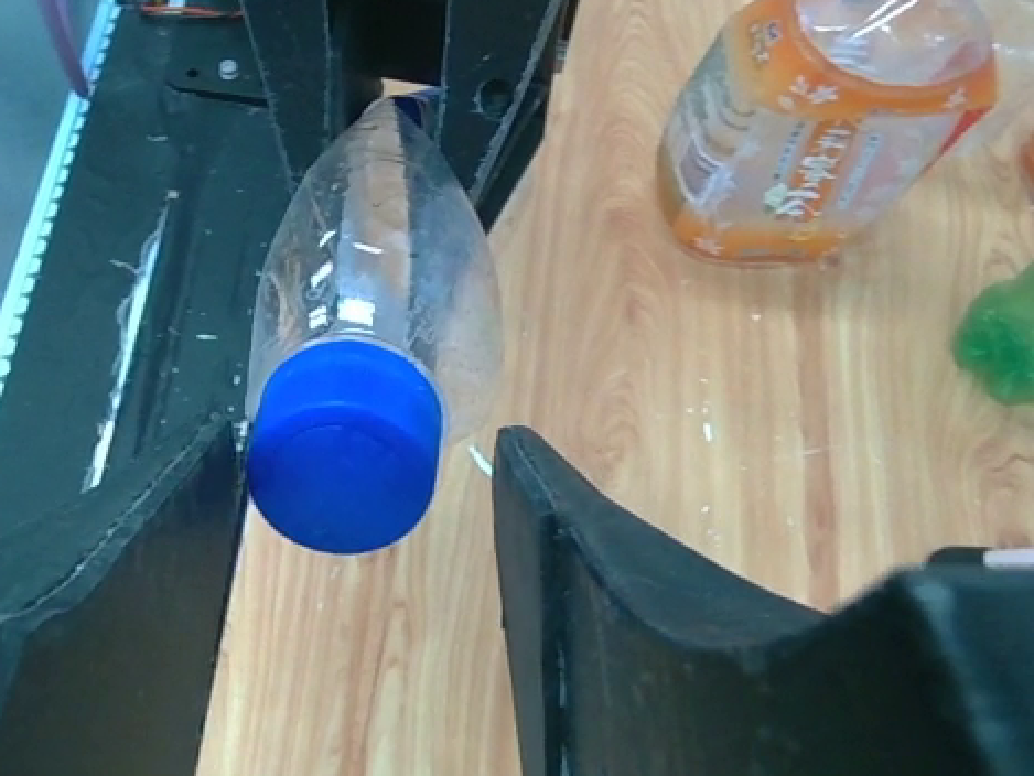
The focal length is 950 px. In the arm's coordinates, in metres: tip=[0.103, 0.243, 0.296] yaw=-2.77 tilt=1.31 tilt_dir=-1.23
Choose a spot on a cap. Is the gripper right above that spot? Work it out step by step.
Cap: at (345, 448)
Spot straight below the gripper: (360, 441)
Gap right in the picture ~ -0.002 m
Gap up in the picture ~ -0.003 m
Picture right, in the arm's axes = (cos(yaw), sin(yaw)) = (cos(-2.77), sin(-2.77)) = (-0.932, -0.363)
Picture up, in the arm's axes = (-sin(yaw), cos(yaw)) = (0.363, -0.932)
Move = gap right * picture right + gap up * picture up = -0.002 * (-0.932, -0.363) + (-0.003) * (0.363, -0.932) = (0.001, 0.004) m
New position = tip + move = (0.103, 0.243) + (0.001, 0.004) = (0.104, 0.247) m
Length of the move = sqrt(0.001**2 + 0.004**2) = 0.004 m
Lined up (within 0.02 m)? 0.004 < 0.02, so yes
